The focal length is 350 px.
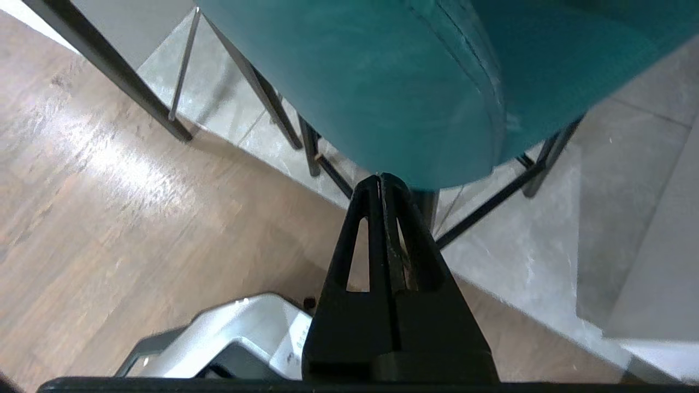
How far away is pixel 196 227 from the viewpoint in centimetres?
95.2

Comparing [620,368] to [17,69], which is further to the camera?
[17,69]

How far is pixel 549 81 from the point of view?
266mm

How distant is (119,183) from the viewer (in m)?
1.040

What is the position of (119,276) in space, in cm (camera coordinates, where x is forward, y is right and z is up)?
(93.8, -62.7, -21.3)

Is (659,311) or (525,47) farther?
(659,311)

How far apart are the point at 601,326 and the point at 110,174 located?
4.409 feet

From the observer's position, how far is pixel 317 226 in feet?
2.963

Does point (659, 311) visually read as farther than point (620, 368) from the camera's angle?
No

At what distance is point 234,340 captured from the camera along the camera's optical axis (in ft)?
1.964

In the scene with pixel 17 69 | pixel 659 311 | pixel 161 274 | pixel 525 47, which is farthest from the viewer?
pixel 17 69

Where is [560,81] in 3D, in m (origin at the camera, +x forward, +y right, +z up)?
(0.267, 0.160, 0.089)

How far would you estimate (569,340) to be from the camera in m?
0.737

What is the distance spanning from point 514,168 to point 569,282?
29.2 centimetres

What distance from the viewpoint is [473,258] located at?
0.818 m

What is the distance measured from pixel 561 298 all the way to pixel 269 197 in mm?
739

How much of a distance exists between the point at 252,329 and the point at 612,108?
3.282 feet

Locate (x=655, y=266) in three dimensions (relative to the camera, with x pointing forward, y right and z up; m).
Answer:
(0.603, 0.527, -0.119)

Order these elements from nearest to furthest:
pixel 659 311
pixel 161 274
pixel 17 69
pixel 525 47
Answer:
pixel 525 47 → pixel 659 311 → pixel 161 274 → pixel 17 69

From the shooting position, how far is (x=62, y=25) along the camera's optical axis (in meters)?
0.656

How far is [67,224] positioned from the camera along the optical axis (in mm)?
1019

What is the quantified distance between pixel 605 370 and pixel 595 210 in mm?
344

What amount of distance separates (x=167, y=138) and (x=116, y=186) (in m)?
0.204
